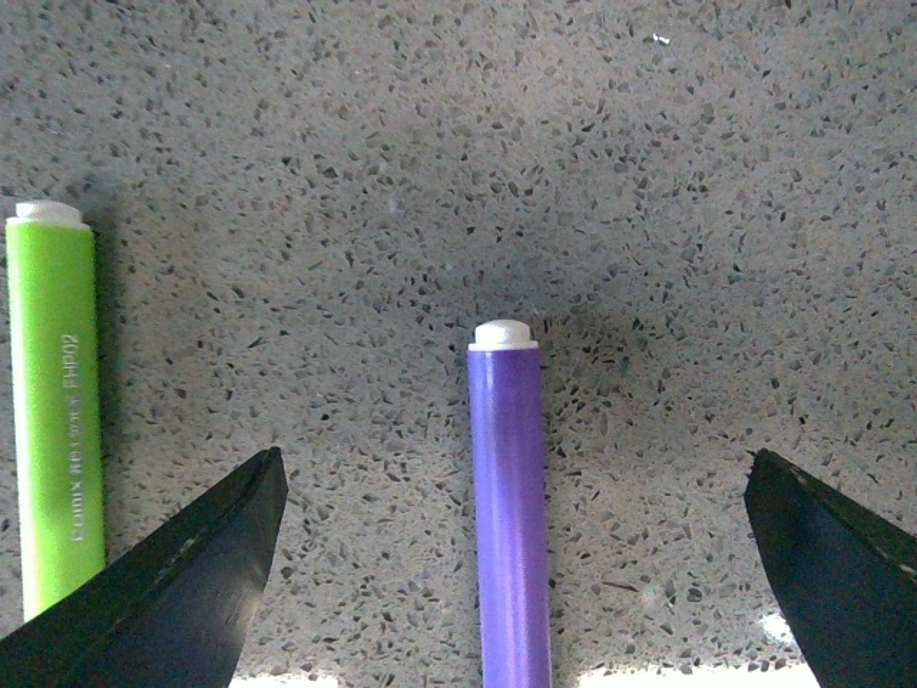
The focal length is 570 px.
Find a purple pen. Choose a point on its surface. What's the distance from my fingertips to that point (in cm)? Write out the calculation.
Where the fingertips would meet: pixel (508, 472), depth ≈ 10.2 cm
Purple pen: pixel (505, 357), depth ≈ 12.0 cm
Forward = object depth − fingertip depth = 12.0 − 10.2 = 1.8 cm
Right of the fingertips ≈ 0.1 cm
Down from the fingertips ≈ -2.0 cm
Straight-line distance = √(forward² + right² + down²) = √(1.8² + 0.1² + (-2.0)²) = 2.7 cm
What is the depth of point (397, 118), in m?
0.131
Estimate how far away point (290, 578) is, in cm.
13.4
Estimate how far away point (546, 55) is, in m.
0.131
